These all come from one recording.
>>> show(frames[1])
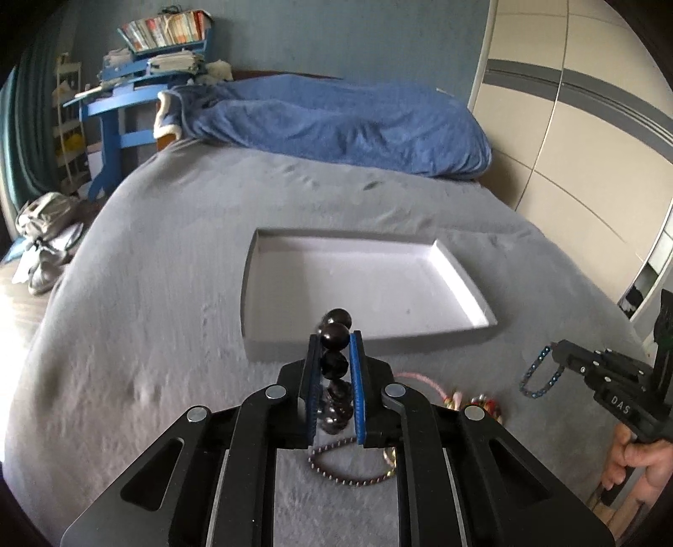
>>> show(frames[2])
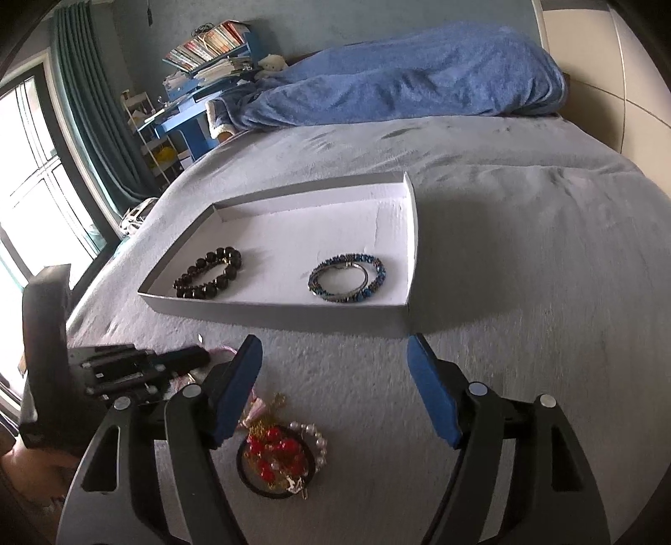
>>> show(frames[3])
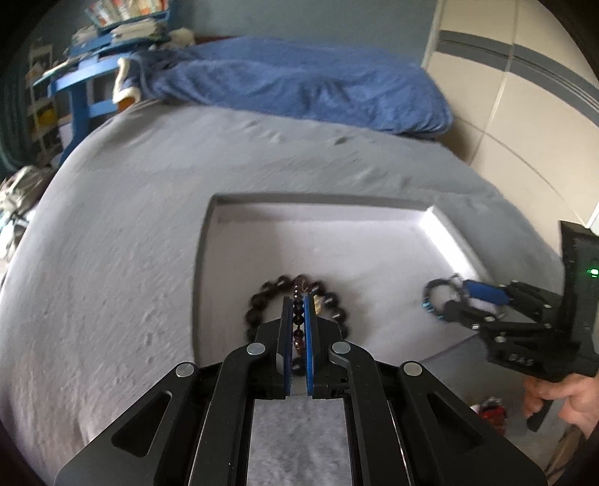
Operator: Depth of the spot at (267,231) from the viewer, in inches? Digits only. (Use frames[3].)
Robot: 9.5
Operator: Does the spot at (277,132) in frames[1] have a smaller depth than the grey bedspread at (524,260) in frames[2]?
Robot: No.
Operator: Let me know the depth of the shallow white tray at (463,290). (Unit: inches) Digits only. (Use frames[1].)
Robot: 13.5
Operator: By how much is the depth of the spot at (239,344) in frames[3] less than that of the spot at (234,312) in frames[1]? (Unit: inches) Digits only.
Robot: 4.6
